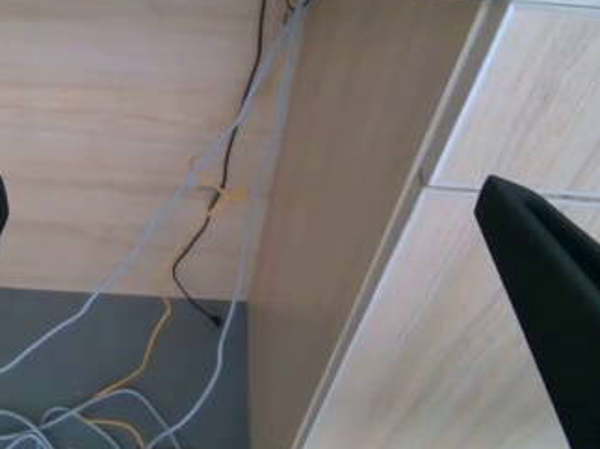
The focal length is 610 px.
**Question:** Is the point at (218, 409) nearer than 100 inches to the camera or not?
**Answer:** yep

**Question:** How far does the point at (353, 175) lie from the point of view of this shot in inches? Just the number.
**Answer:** 23.4

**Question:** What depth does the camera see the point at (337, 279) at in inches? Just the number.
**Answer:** 24.4

